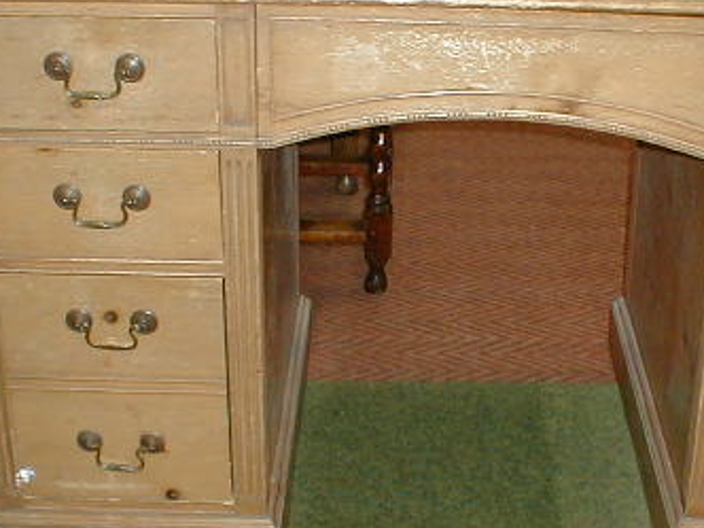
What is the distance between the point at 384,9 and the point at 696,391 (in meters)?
0.77

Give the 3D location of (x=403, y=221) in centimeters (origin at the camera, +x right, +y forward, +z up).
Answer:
(13, 361, 11)

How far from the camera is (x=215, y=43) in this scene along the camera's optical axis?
1.88m

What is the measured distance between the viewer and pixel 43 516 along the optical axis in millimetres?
2234

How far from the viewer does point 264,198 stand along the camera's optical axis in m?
2.14

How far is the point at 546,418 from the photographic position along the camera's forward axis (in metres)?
2.71

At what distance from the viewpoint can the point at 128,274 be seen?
80.9 inches

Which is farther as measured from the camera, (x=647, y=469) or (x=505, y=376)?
(x=505, y=376)

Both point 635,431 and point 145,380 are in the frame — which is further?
point 635,431

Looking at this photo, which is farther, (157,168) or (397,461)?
(397,461)

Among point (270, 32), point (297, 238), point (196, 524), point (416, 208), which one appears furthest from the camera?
point (416, 208)

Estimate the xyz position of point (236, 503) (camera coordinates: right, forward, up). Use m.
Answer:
(-0.18, 2.21, -0.38)

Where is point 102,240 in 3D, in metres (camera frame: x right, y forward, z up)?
(-0.36, 2.04, 0.03)

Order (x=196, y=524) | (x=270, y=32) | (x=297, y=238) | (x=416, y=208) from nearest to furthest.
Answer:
(x=270, y=32), (x=196, y=524), (x=297, y=238), (x=416, y=208)

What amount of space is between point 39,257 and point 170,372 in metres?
0.26

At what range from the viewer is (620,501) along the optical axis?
2451 millimetres

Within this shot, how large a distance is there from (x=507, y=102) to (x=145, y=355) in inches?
26.2

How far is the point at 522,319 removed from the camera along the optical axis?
3.10 metres

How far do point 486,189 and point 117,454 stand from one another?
1832 millimetres

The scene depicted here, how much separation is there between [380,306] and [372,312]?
1.4 inches

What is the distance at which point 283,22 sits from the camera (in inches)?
73.6

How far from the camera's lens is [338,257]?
339 cm

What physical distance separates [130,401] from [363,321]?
1002mm
